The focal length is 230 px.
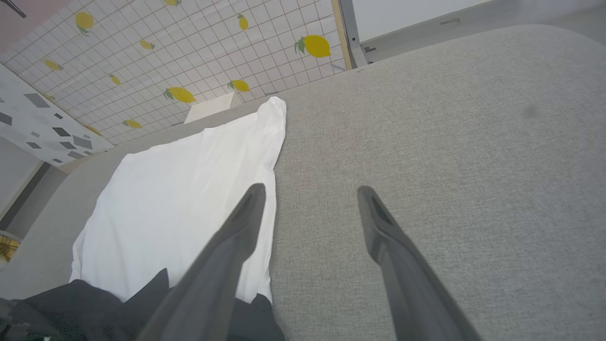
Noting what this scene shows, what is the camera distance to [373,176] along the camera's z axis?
0.802 feet

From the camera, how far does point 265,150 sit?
312 millimetres

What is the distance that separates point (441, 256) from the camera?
18.5cm

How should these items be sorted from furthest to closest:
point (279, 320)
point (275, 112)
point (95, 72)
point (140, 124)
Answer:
point (140, 124)
point (95, 72)
point (275, 112)
point (279, 320)

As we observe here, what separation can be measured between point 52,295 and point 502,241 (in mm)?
474

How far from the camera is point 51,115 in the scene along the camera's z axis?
1042 millimetres

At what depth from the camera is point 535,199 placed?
18.6cm

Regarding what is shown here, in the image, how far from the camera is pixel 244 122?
384mm

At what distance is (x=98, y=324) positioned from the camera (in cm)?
21.9

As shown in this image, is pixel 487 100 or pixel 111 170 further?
pixel 111 170

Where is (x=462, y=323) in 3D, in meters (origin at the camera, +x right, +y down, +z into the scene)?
(0.037, 0.036, 0.053)

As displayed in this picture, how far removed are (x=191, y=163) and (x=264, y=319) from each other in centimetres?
26.7

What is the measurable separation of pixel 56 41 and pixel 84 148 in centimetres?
65.8

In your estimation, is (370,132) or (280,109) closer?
(370,132)

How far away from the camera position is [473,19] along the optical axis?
0.903 metres

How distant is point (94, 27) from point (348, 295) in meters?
1.103

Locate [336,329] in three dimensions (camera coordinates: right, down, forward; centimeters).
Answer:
(2.7, 12.7, 18.3)

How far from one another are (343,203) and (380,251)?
15.6 cm

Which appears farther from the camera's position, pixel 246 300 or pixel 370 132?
pixel 370 132

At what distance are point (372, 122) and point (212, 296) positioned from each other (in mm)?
272

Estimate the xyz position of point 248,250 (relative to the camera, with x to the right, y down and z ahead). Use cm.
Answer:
(-2.0, 2.9, 8.3)

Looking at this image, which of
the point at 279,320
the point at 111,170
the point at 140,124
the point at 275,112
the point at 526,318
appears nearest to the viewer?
the point at 526,318

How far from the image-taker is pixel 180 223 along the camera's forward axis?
0.982 ft
